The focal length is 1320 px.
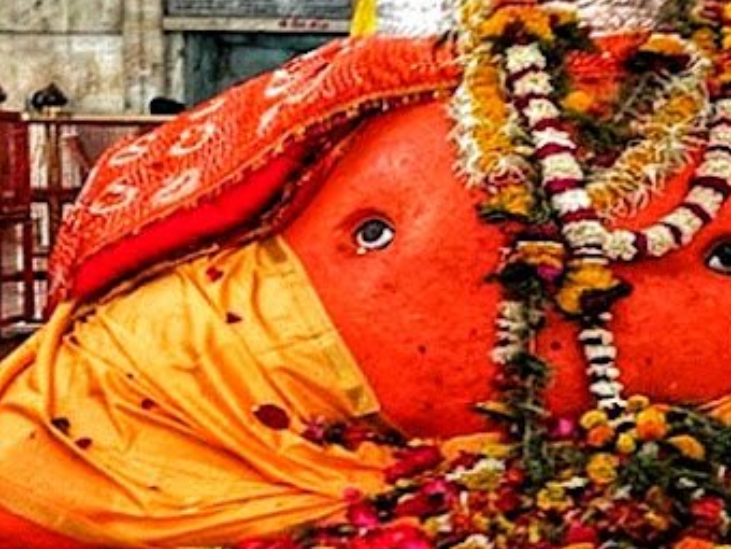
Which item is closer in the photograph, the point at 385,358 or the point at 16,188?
the point at 385,358

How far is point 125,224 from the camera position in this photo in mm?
3210

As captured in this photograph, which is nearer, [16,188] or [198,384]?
[198,384]

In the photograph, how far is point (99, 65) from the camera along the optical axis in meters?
13.2

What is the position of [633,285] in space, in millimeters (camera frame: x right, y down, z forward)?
(598, 25, 2920)

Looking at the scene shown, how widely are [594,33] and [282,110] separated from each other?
2.49 ft

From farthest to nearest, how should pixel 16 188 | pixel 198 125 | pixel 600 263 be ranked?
1. pixel 16 188
2. pixel 198 125
3. pixel 600 263

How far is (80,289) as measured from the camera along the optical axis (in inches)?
130

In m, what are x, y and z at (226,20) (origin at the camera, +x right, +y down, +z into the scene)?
(-1.33, -2.44, 12.93)

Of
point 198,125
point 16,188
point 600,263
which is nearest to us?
point 600,263

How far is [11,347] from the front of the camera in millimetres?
6135

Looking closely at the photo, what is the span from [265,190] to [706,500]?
4.13 ft

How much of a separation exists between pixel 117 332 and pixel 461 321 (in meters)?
0.80

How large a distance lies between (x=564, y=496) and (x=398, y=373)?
0.50 meters

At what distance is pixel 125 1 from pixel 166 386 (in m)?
10.6

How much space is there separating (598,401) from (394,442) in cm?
48

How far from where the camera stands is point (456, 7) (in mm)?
3172

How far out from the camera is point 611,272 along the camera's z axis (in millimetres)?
2910

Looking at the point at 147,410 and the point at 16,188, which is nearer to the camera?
the point at 147,410

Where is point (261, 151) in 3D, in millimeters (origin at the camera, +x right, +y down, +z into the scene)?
(-238, -283, 3092)

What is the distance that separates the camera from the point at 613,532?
256 cm

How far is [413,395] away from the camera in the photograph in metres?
2.99

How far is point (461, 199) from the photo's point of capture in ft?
9.81
